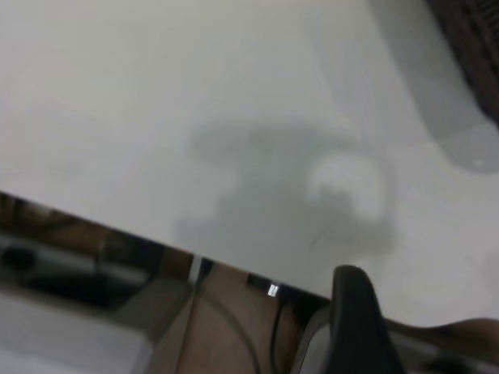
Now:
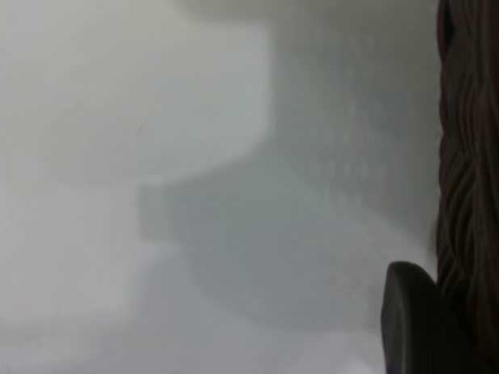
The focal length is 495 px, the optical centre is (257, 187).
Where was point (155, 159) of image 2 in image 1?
[351, 39]
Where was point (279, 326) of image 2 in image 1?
[428, 124]
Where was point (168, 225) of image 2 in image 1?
[360, 74]
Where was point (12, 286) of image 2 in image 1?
[281, 121]
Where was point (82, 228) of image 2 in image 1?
[315, 83]
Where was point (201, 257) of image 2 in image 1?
[380, 89]
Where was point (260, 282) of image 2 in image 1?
[414, 99]
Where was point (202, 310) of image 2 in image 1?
[384, 120]
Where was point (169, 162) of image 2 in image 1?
[358, 39]
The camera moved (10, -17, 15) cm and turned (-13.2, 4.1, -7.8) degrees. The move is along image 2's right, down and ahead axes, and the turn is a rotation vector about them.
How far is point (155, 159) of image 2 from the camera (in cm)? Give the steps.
In image 1: (351, 39)
Lens distortion: small
Without the rotation = (351, 39) rotated by (13.2, -4.1, 7.8) degrees = (351, -80)
Shift in y = -80 - 159 = -239 px
Pixels from centre = -80 - 187 = -267 px
Depth = (focal length * move down - pixels from centre * move ahead) / shift = (495 * (-17) - (-267) * 15) / (-239) = (-8415 - (-4005)) / (-239) = -4410 / (-239) = 18.5 cm
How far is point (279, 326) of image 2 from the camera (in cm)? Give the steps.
In image 1: (428, 124)
Lens distortion: small
Without the rotation = (428, 124) rotated by (13.2, -4.1, 7.8) degrees = (412, 28)
Shift in y = 28 - 326 = -298 px
Pixels from centre = 28 - 187 = -159 px
Depth = (focal length * move down - pixels from centre * move ahead) / shift = (495 * (-17) - (-159) * 15) / (-298) = (-8415 - (-2385)) / (-298) = -6030 / (-298) = 20.2 cm
